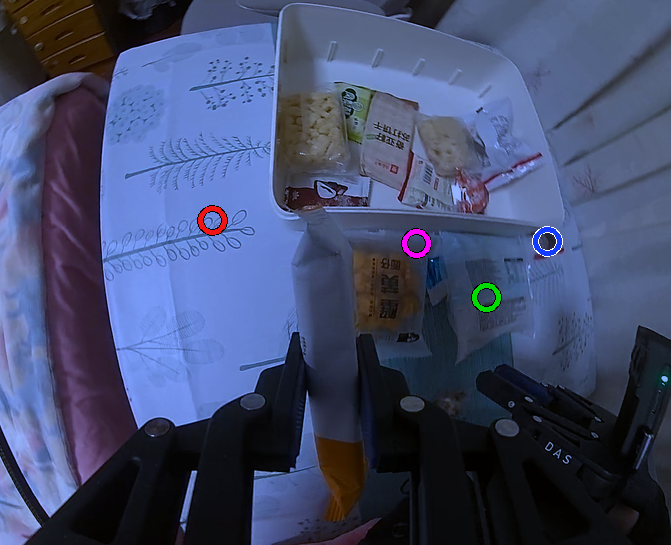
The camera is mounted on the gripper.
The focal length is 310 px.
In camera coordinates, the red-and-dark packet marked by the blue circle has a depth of thirty-five centimetres.
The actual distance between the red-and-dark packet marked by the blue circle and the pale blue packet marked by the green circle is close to seventeen centimetres.
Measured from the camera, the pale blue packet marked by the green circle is twenty-nine centimetres away.
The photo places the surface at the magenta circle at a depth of twenty-nine centimetres.
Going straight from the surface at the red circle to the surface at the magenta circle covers twenty centimetres.
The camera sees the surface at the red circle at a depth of twenty-eight centimetres.
